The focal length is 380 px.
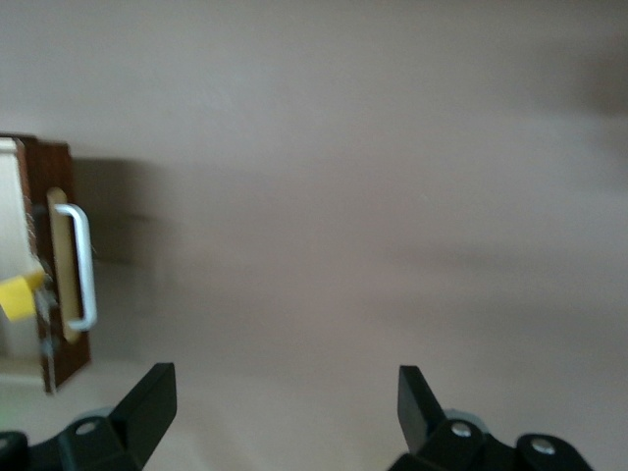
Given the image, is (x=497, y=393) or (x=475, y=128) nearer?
(x=475, y=128)

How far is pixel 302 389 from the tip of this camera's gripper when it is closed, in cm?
53.1

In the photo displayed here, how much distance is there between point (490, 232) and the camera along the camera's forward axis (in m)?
0.56

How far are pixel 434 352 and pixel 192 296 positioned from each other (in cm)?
41.0

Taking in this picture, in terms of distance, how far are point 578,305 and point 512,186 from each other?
0.21 metres

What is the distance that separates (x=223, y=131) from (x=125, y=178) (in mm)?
183

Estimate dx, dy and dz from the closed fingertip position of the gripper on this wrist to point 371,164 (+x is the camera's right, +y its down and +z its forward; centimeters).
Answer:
(9.2, -16.7, 39.7)

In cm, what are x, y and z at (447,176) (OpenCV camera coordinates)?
(19.1, -8.9, 55.1)

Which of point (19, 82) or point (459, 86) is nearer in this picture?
point (459, 86)

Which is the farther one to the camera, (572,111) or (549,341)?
(549,341)

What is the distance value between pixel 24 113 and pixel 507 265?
0.80 meters

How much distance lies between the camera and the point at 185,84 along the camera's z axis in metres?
0.57

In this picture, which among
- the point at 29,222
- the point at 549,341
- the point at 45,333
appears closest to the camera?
the point at 29,222

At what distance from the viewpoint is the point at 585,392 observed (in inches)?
23.43

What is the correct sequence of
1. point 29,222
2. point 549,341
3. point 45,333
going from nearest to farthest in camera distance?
point 29,222
point 45,333
point 549,341

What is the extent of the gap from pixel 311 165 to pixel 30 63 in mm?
470

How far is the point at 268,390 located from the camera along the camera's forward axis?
663mm

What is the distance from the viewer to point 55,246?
48.3 centimetres

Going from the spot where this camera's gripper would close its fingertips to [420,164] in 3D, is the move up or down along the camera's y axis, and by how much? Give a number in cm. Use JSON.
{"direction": "up", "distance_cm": 16.6}

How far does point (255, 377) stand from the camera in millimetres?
661

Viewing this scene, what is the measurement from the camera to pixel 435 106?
0.53 m

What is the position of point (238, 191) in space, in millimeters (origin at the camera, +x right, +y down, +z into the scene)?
(-121, -71, 594)

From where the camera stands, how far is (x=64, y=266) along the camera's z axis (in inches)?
19.63

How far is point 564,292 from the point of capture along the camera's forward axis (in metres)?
0.57

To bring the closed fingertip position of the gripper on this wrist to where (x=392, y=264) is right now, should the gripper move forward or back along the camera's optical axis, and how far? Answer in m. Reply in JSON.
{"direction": "forward", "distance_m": 0.426}

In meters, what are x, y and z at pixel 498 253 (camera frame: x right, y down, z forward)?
(0.273, 0.025, 0.566)

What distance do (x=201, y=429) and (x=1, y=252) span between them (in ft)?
1.44
